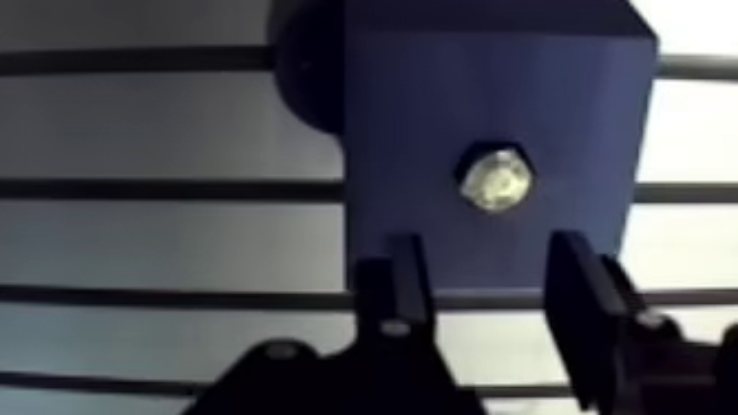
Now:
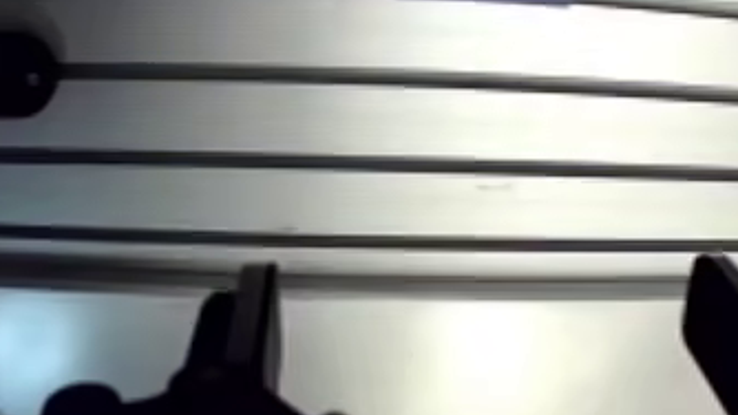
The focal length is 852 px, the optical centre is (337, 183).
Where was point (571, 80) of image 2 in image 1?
hidden
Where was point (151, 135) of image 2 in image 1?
[73, 361]
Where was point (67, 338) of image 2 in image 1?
out of view
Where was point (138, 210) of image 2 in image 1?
out of view
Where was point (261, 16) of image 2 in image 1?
[190, 234]
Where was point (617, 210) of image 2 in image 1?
out of view
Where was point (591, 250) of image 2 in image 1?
out of view
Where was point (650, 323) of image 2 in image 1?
out of view
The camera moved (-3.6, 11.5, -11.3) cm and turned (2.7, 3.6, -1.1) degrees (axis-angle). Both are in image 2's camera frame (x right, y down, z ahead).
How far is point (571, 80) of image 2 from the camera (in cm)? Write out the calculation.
Match in image 1: hidden, so can't triangulate
Depth by eye ~ 43.9 cm
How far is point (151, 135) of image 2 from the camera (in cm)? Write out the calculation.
Match in image 1: (73, 361)
Lens distortion: too large to triangulate
Depth by eye ~ 44.4 cm
